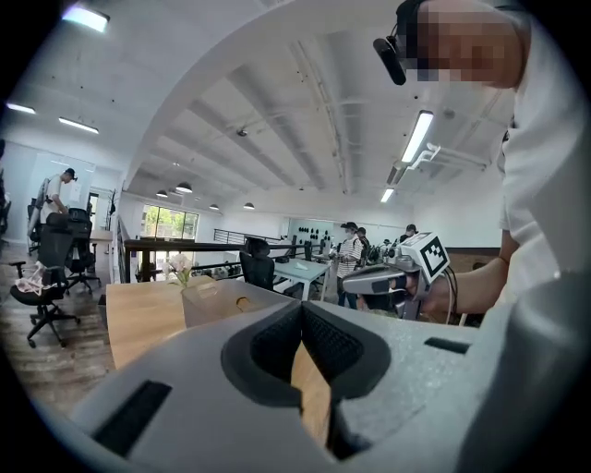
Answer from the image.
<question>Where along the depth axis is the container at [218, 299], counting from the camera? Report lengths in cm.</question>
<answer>Estimated at 48.3 centimetres.</answer>
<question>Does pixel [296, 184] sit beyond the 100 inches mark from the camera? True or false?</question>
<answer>true</answer>
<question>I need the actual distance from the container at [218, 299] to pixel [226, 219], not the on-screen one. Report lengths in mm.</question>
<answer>Somewhere around 7139 millimetres.</answer>
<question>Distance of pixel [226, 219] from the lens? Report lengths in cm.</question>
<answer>Depth: 672.4 centimetres.</answer>
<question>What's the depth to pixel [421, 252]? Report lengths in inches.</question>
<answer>I'd estimate 6.8 inches.</answer>
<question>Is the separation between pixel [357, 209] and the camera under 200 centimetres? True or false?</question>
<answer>false</answer>
